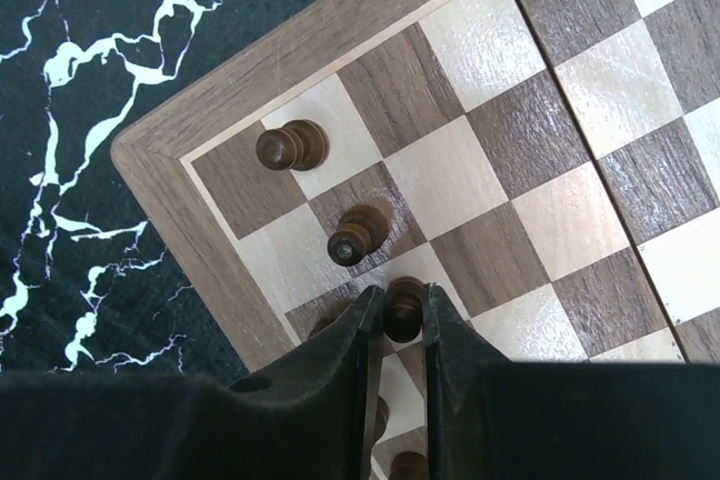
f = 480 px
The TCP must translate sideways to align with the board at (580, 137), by two inches right.
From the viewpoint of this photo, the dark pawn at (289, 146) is five inches away.
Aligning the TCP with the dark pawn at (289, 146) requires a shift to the left.
